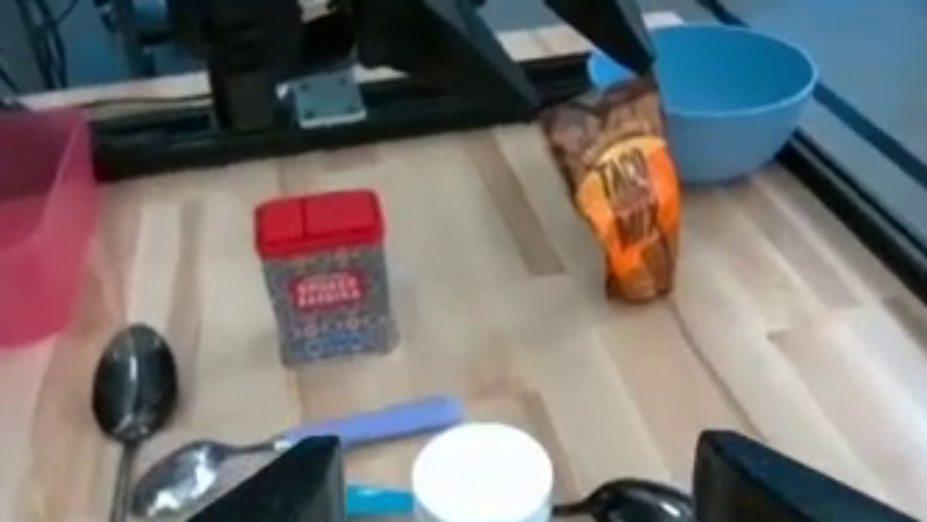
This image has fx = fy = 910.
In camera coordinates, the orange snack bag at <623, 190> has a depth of 0.50 metres.
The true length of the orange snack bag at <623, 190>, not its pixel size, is 0.12 metres.
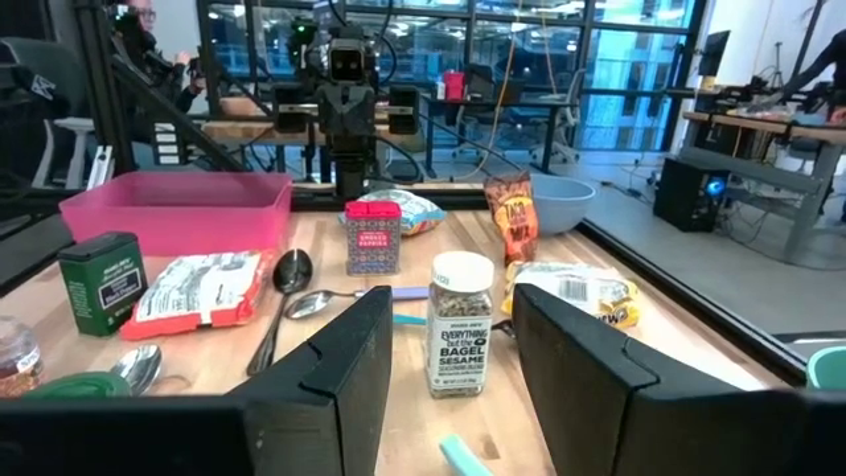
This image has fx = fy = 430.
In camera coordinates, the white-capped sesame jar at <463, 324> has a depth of 0.31 metres.
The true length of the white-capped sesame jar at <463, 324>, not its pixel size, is 0.11 metres.
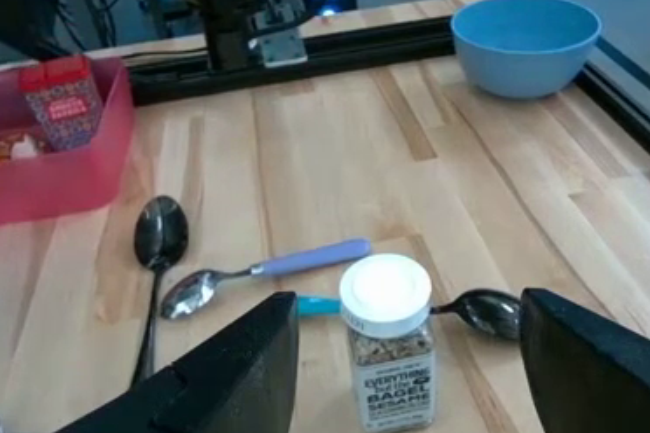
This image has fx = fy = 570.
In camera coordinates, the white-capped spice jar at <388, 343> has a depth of 0.27 metres.
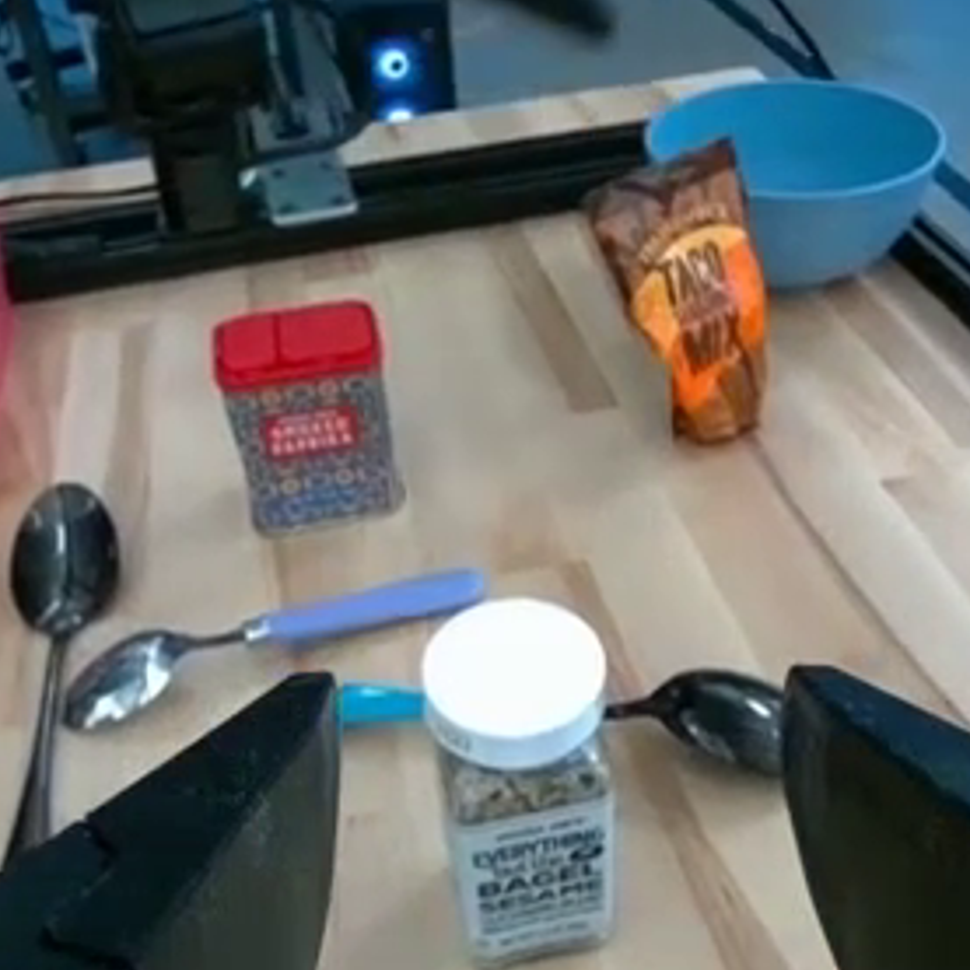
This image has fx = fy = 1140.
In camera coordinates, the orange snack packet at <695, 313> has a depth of 0.48 metres.
